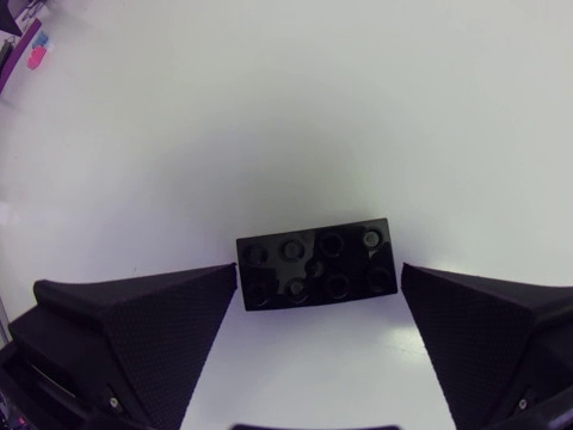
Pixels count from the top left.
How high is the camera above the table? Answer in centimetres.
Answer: It's 13 centimeters up.
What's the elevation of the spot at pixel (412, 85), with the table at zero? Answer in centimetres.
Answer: It's 0 centimeters up.
